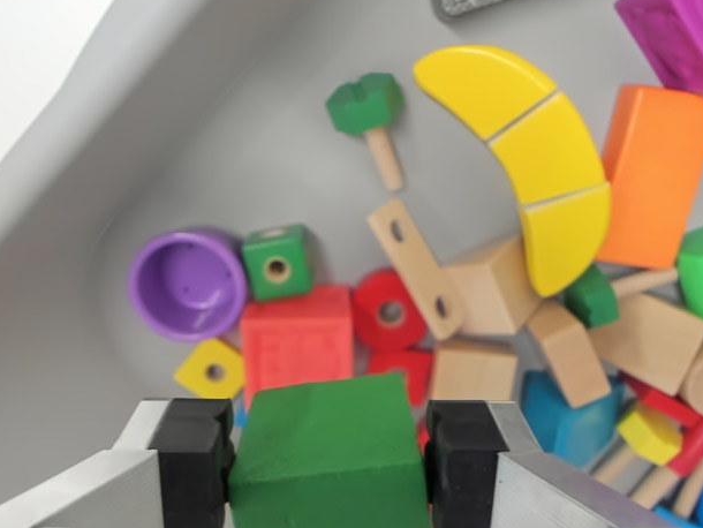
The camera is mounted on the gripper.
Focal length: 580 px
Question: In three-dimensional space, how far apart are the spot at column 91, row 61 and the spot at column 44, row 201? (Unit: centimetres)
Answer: ~5.6 cm

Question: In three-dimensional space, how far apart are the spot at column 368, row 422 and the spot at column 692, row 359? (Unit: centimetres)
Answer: ~26.2 cm

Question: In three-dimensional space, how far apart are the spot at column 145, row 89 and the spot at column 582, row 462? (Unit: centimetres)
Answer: ~29.5 cm

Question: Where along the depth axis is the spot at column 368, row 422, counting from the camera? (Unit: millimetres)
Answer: Depth: 119 mm.

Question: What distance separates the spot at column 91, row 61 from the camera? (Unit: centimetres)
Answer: 19.1 cm from the camera.

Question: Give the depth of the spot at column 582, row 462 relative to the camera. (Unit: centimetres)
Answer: 33.2 cm from the camera.

